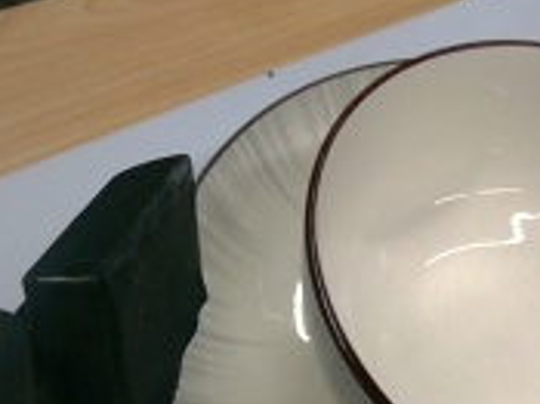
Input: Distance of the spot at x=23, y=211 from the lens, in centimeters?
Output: 21.7
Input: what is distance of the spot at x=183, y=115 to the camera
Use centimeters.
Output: 24.2
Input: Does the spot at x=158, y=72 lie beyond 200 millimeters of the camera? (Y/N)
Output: Y
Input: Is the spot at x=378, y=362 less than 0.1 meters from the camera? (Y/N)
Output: N
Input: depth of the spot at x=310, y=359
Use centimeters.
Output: 18.5
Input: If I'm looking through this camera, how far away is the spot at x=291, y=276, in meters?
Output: 0.198
